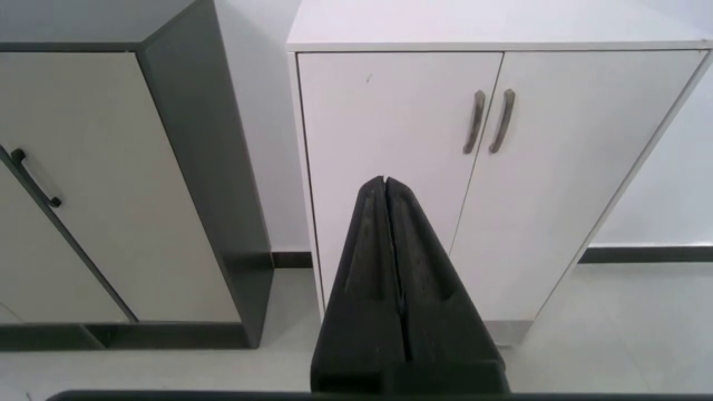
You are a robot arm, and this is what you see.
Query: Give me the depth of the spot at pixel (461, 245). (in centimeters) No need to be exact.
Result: 65
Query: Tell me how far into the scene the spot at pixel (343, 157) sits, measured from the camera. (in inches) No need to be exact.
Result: 20
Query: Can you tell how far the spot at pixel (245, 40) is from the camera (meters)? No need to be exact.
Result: 0.68
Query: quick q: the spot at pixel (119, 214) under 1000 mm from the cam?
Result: Yes
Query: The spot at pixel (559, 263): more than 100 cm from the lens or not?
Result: No
